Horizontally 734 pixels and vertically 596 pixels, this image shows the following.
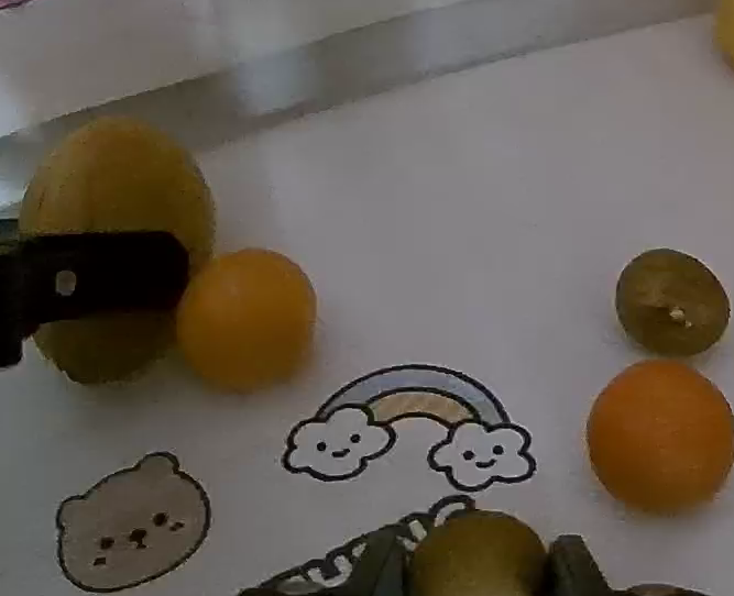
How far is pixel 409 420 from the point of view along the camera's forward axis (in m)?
0.196

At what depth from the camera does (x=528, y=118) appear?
0.281 meters

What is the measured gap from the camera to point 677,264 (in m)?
0.193

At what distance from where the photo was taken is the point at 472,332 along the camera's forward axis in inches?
8.43

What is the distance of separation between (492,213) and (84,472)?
0.139 metres

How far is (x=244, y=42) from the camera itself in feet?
0.835

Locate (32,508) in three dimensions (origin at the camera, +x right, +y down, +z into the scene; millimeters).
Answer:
(-84, 50, 187)

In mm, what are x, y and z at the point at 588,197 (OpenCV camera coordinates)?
(68, -32, 248)

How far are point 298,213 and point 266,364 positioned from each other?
0.237 feet

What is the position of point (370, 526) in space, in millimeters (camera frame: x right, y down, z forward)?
(0, 50, 177)

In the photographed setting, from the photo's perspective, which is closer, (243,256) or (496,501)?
(496,501)

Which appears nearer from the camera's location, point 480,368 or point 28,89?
point 480,368

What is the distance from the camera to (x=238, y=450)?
7.64 inches

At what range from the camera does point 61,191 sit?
191mm

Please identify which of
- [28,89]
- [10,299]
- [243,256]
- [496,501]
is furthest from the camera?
[28,89]

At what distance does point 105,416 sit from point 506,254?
12.0 cm

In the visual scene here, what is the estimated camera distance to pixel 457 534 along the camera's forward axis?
5.02 inches

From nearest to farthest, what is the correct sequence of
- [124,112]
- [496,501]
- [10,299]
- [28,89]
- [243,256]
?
[10,299] < [496,501] < [243,256] < [28,89] < [124,112]

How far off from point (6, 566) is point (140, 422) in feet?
0.166

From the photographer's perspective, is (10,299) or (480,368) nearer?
(10,299)

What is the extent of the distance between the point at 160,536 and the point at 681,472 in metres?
0.116

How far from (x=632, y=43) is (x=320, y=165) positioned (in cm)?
14.3

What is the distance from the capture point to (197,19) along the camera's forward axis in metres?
0.242
